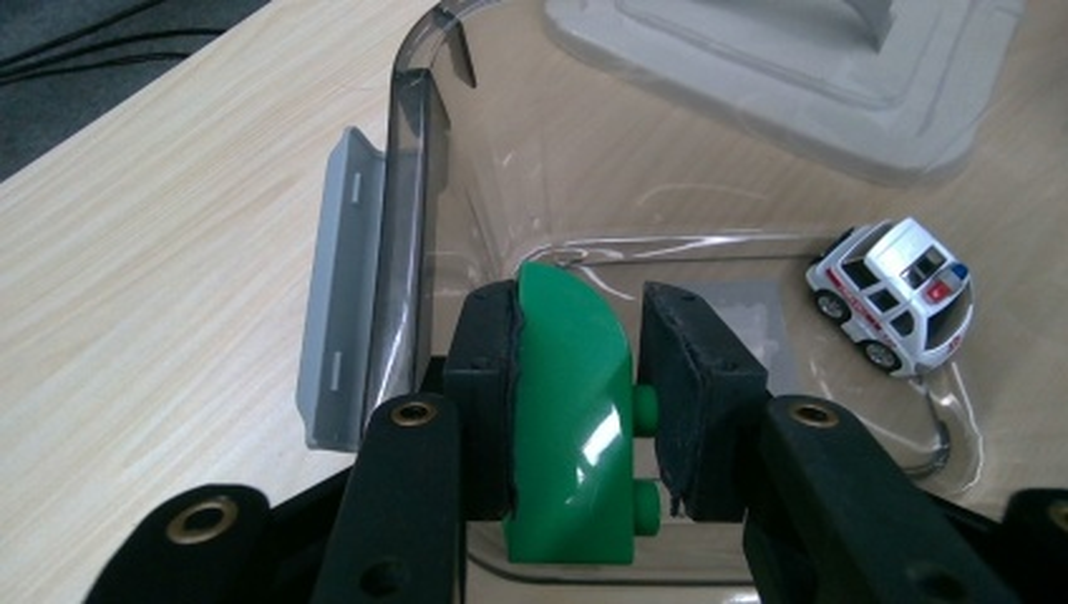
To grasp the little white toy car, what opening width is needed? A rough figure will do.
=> Roughly 6 cm
